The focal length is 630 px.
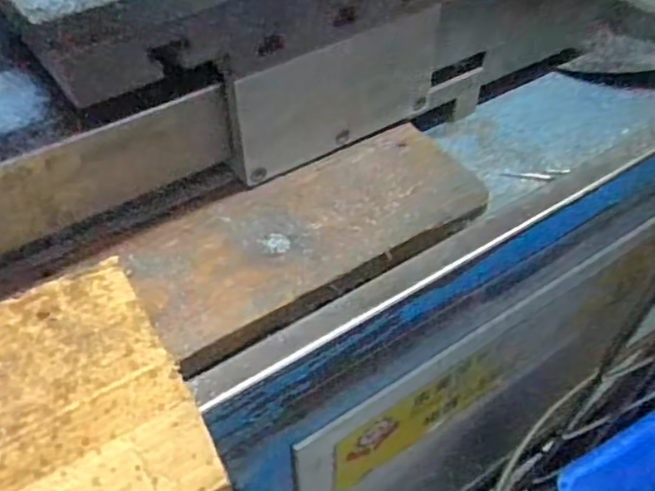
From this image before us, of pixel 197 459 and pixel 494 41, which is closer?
pixel 197 459

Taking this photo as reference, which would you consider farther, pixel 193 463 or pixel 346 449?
pixel 346 449

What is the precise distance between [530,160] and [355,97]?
19.1cm

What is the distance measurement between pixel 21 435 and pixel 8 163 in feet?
0.53

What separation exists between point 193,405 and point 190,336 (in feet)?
0.19

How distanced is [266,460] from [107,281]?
0.557ft

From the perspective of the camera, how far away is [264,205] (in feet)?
1.55

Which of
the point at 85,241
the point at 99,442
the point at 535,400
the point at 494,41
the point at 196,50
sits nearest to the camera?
the point at 99,442

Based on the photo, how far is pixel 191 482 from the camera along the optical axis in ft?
1.12

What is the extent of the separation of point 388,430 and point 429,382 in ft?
0.18

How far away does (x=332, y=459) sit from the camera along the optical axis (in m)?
0.53

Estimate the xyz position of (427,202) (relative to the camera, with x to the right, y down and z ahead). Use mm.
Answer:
(76, -33, 485)

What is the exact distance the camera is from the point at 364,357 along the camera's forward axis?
17.41 inches

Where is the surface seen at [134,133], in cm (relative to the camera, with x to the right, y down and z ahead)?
(-12.9, -7.5, 41.3)

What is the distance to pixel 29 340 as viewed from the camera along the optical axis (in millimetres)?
385

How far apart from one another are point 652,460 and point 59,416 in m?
0.79

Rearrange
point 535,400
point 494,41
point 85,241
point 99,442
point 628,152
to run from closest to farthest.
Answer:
point 99,442 < point 85,241 < point 628,152 < point 494,41 < point 535,400

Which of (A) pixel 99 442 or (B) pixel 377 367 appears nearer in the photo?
(A) pixel 99 442

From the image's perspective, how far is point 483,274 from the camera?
0.47m

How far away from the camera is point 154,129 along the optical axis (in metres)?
0.42

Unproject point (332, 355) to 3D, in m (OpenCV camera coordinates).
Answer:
(0.003, 0.071, 0.405)

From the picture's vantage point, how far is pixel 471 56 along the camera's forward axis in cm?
58.2

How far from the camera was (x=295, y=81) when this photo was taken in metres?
0.44
